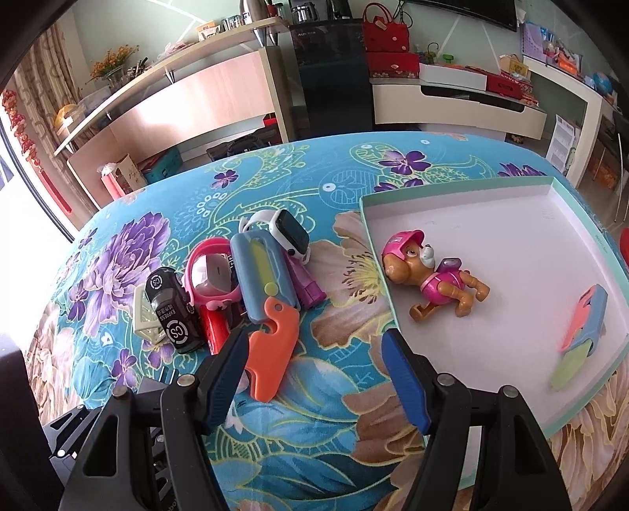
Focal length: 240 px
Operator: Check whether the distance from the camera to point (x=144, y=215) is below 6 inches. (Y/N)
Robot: N.
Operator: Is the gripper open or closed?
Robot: The gripper is open.
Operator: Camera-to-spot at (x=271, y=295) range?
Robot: ~6.6 inches.
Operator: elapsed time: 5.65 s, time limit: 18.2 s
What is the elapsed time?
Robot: 5.65 s
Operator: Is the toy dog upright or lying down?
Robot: lying down
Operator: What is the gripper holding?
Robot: nothing
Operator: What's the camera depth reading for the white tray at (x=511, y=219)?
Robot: ~7.6 inches.
